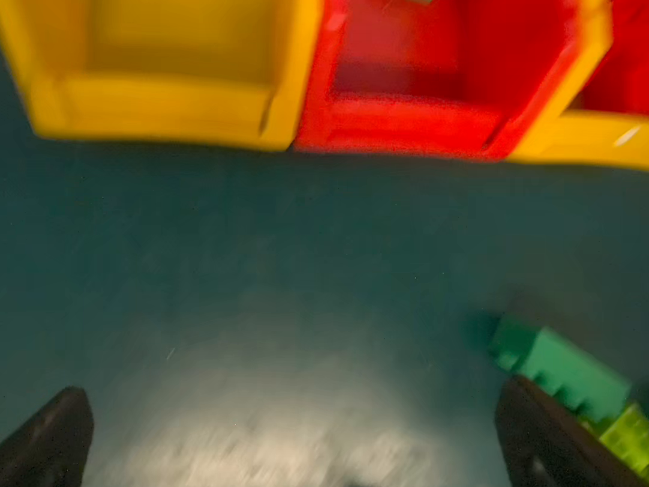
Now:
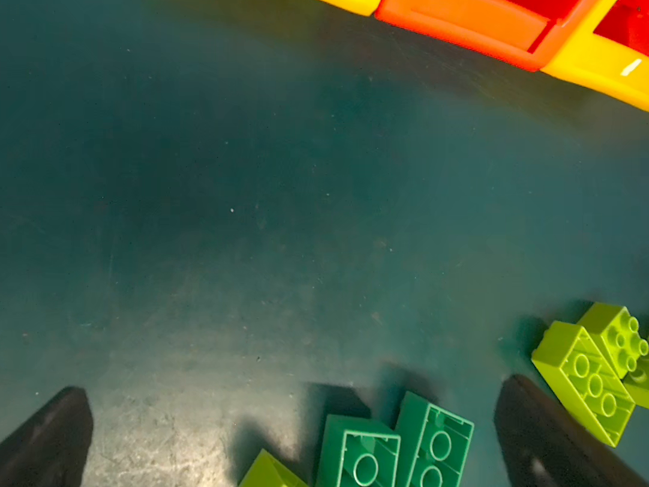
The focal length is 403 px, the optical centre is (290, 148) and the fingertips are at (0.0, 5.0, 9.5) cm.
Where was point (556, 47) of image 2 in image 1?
[516, 138]
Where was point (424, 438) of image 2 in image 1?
out of view
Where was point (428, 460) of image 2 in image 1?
out of view
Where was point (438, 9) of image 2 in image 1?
[362, 130]
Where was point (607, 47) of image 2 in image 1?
[588, 122]
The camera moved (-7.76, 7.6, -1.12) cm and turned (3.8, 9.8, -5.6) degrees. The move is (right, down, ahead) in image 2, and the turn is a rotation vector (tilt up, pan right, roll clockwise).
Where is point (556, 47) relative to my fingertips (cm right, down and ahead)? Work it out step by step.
In image 1: (516, 138)
Lens distortion: small
With the camera's turn undone = (516, 138) rotated by (-3.8, -9.8, 5.6) degrees = (432, 182)
Parallax in y = 182 − 47 = 135 px
Pixels from centre = 182 − 148 = 34 px
Depth = (focal length × move down − pixels from centre × move ahead) ÷ parallax = (403 × 7.6 − 34 × (-1.12)) ÷ 135 = (3062.8 − (-38.08)) ÷ 135 = 3100.88 ÷ 135 = 23.0 cm
Right of the camera ≈ 15.2 cm
Down from the camera ≈ -5.5 cm
Offset = (right, down, depth) − fingertips = (15.2, -5.5, 23.0) − (0.0, 5.0, 9.5) = (15.2, -10.5, 13.5) cm
Between the fingers? no
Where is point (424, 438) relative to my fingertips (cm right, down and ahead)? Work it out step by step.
In image 1: out of view, so can't triangulate
Depth by eye ≈ 20.3 cm
Right of the camera ≈ 6.8 cm
Down from the camera ≈ 13.6 cm
Offset = (right, down, depth) − fingertips = (6.8, 13.6, 20.3) − (0.0, 5.0, 9.5) = (6.8, 8.6, 10.8) cm
Between the fingers? no
